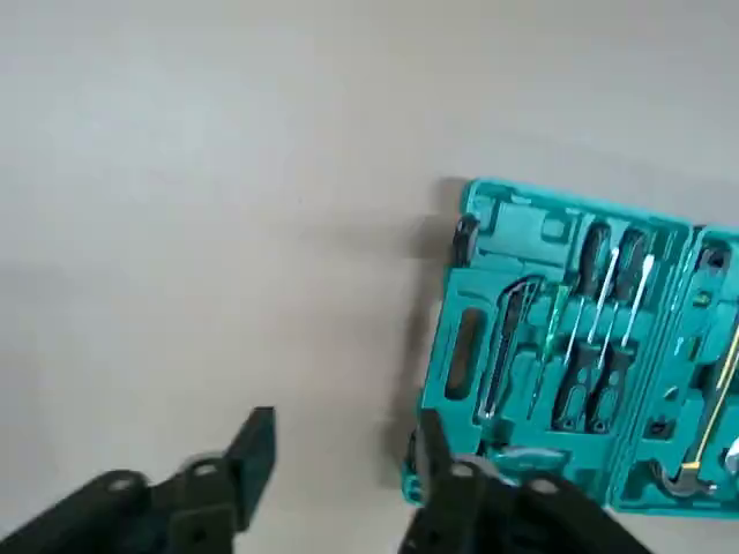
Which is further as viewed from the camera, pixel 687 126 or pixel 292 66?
pixel 687 126

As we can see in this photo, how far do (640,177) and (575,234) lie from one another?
0.10 meters

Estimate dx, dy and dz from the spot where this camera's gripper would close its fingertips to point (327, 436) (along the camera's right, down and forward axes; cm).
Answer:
(-4.0, 11.7, 33.3)

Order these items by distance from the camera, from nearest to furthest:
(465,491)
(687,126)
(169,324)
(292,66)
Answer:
(465,491)
(292,66)
(169,324)
(687,126)

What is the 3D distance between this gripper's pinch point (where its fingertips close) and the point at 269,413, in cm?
3.2

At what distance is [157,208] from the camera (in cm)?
41.1

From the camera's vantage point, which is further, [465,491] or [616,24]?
[616,24]

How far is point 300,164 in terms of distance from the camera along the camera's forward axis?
42.3cm

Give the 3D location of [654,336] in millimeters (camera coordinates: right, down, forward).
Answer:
(313, 59, 492)

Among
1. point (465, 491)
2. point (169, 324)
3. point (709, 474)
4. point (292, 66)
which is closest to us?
point (465, 491)

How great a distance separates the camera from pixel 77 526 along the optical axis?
0.09 metres

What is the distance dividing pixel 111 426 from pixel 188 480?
0.42 metres

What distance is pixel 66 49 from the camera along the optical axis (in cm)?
37.2

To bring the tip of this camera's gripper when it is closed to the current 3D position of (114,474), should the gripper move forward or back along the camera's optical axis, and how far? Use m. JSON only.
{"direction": "back", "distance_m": 0.053}

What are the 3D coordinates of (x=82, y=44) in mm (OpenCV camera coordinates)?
(-243, -201, 374)

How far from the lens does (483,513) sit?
9.6 centimetres

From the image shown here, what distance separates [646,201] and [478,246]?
20.6 centimetres

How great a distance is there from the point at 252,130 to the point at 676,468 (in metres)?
0.62

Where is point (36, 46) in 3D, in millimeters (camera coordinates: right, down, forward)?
(-278, -196, 369)

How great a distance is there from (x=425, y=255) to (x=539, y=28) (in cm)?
24.6

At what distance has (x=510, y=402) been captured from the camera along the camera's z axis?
48.9 centimetres

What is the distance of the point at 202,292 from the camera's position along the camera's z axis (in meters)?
0.43

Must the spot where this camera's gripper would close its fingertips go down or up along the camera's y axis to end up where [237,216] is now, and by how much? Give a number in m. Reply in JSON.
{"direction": "up", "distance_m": 0.114}

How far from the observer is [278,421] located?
47.6 cm

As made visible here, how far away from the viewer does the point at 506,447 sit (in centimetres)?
50.5

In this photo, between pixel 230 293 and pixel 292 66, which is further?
pixel 230 293

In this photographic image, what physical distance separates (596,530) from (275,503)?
482mm
